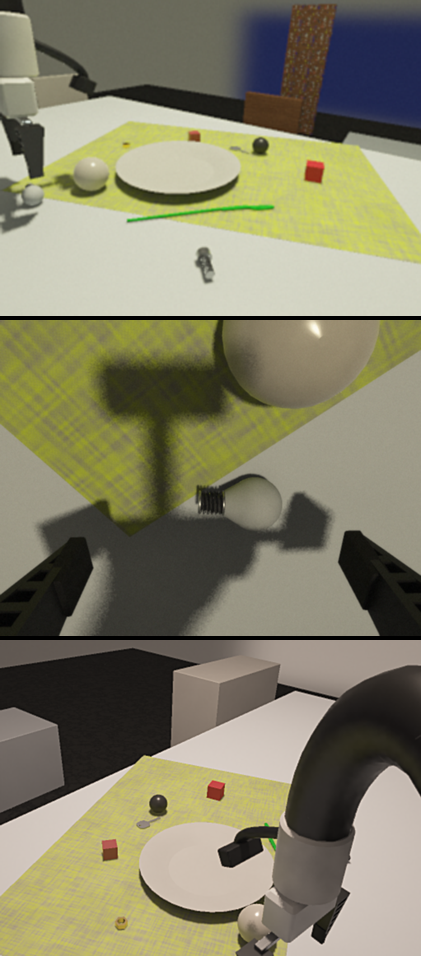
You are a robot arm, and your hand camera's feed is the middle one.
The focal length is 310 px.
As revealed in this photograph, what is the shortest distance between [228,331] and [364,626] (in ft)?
0.858

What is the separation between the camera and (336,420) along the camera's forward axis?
16.7 cm

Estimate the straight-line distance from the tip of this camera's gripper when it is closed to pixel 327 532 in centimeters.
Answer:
10.5

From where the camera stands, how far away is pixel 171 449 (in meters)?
0.171

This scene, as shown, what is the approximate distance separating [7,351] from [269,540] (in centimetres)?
17.9

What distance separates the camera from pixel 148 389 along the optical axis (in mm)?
155

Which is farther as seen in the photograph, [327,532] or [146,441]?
[327,532]

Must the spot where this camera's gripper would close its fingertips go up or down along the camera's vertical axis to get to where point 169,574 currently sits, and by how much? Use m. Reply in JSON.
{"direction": "down", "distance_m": 0.037}

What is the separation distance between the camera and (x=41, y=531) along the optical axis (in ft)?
0.642

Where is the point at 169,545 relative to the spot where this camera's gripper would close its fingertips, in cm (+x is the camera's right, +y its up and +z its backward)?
(-2.9, -1.3, -7.1)

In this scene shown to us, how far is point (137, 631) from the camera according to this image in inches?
9.81

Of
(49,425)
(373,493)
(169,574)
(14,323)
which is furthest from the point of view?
(169,574)

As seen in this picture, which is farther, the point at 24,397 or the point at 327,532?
the point at 327,532

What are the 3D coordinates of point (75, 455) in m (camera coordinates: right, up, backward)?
(-0.075, 0.013, -0.171)

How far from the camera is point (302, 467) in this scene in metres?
0.181

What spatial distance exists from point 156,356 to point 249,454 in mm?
71

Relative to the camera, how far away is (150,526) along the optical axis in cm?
19.7

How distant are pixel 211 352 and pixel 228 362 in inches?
1.30

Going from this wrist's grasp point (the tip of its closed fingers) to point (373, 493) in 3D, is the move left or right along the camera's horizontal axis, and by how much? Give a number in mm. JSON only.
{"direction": "right", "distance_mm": 99}

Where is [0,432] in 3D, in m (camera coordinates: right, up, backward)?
(-0.110, 0.024, -0.162)

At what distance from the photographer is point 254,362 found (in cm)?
10.4

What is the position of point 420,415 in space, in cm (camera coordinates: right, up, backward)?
(11.4, 3.4, -16.8)

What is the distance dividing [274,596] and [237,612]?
0.104ft

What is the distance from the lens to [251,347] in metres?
0.102

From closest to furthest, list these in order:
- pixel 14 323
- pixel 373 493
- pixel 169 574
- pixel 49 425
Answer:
pixel 14 323 < pixel 49 425 < pixel 373 493 < pixel 169 574

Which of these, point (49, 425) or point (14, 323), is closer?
point (14, 323)

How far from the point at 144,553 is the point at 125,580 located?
0.100ft
